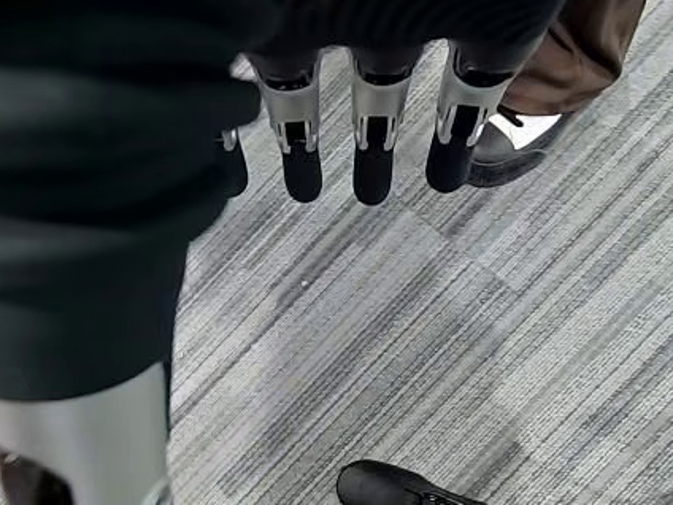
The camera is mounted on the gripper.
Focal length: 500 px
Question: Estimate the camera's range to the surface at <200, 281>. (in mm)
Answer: ~675 mm

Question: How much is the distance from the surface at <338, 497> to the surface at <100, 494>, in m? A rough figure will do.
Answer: ~0.54 m

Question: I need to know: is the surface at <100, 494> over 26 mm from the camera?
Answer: Yes

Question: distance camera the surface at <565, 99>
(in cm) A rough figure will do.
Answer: ~57 cm

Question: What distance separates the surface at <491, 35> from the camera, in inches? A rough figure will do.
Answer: ~4 in

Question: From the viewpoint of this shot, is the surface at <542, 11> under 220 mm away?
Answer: Yes

